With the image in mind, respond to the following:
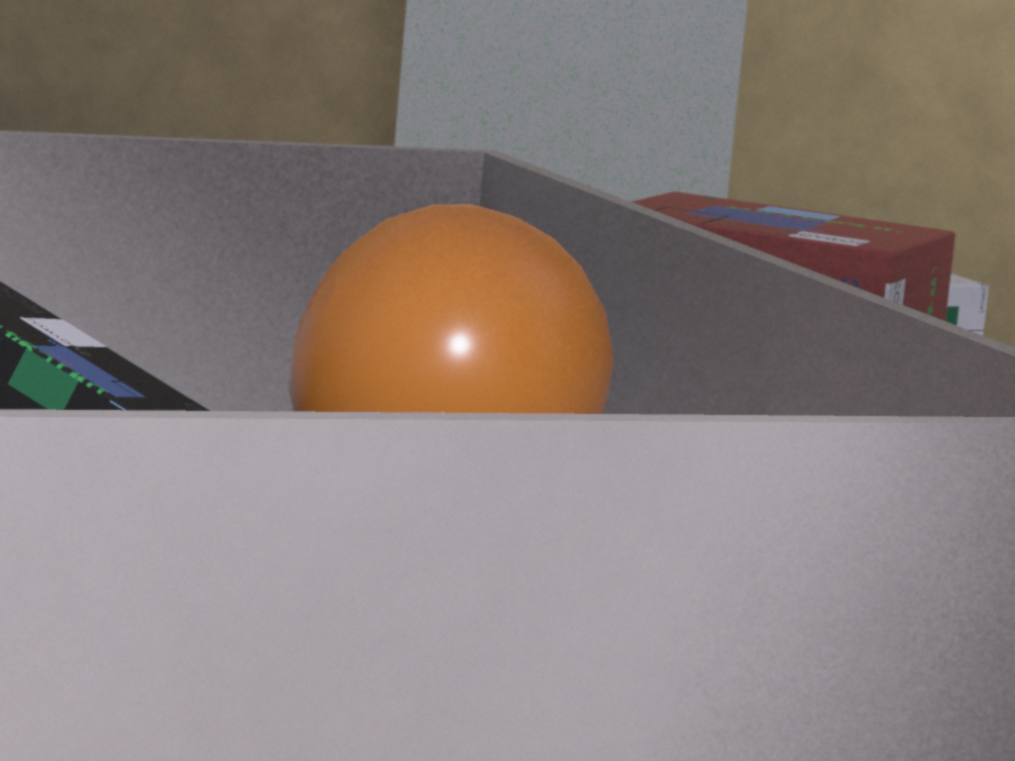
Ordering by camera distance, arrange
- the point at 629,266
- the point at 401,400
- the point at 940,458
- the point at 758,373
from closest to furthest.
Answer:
the point at 940,458 → the point at 401,400 → the point at 758,373 → the point at 629,266

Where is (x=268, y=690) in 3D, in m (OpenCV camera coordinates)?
(-0.043, 0.055, 0.622)

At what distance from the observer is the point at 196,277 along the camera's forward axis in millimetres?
998

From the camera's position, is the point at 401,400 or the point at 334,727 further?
the point at 401,400

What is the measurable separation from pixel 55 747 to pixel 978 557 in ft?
0.61

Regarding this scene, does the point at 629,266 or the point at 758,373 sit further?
the point at 629,266

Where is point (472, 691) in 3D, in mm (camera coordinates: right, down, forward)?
(-6, 57, 638)

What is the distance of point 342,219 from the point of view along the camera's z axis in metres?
1.01

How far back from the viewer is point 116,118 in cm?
391.3

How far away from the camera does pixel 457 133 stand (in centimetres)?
272.6

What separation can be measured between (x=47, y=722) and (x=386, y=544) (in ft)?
0.22

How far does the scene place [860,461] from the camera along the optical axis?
2.163 feet

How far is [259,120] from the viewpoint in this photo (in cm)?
388.0

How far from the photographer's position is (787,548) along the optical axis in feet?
2.16

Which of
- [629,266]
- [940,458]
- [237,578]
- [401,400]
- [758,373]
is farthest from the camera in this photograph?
[629,266]

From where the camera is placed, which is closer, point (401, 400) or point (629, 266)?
point (401, 400)

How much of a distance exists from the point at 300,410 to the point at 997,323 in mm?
2996

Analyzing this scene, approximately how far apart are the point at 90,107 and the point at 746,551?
10.894 feet

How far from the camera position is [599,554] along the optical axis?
0.64 metres

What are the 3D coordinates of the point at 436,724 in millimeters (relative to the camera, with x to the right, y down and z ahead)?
(-13, 63, 636)

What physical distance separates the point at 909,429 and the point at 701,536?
47 mm

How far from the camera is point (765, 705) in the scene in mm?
662

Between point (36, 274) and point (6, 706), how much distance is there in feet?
1.27
